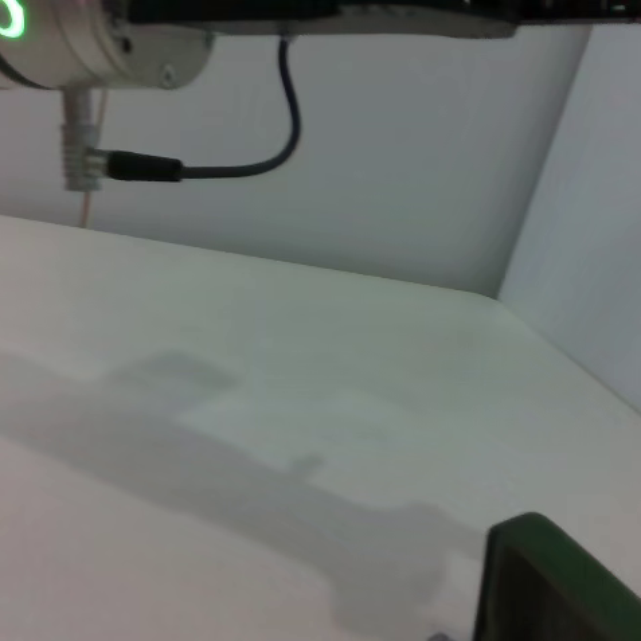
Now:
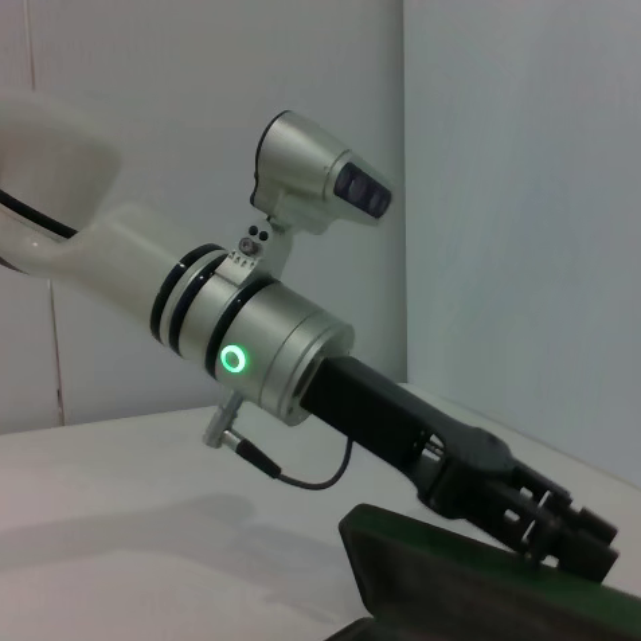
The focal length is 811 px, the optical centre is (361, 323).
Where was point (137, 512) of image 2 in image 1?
[144, 387]
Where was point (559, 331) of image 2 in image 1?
out of view
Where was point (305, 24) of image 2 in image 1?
out of view
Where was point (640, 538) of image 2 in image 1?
out of view
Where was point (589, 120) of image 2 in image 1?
out of view
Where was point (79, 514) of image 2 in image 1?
[67, 366]
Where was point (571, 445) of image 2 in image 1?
out of view
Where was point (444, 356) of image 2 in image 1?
[558, 287]
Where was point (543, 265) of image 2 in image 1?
out of view
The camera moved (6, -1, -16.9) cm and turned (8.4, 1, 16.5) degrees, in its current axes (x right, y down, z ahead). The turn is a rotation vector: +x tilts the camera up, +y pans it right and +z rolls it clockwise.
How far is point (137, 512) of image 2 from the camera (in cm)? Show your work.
Same point in image 1: (144, 387)
Lens distortion: small
Corrected for the turn = (144, 387) rotated by (-8.4, -1, -16.5) degrees = (168, 572)
Disparity in y = 572 − 512 = 60 px
Pixels from centre = 572 − 323 = 249 px
Depth = (focal length × move down − pixels from centre × move ahead) / disparity = (811 × (-1) − 249 × (-16.9)) / 60 = (-811 − (-4208.1)) / 60 = 3397.1 / 60 = 56.6 cm
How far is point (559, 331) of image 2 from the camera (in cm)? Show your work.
Same point in image 1: out of view, so can't triangulate
Depth by eye ≈ 65.8 cm
